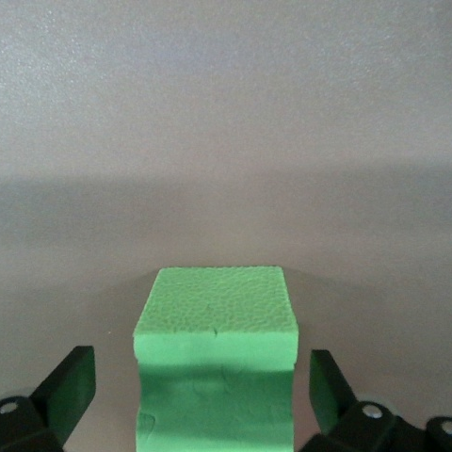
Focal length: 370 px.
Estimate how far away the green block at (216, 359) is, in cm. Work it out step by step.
Physical size ~ 5.4 cm
Opposite edges: (137, 359), (295, 359)
Size in the image = 295 - 137 = 158 px
Depth = focal length * physical size / size in the image = 370 * 5.4 / 158 = 12.6 cm
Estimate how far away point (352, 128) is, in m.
0.159
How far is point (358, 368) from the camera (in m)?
0.192
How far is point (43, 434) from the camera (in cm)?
8.6
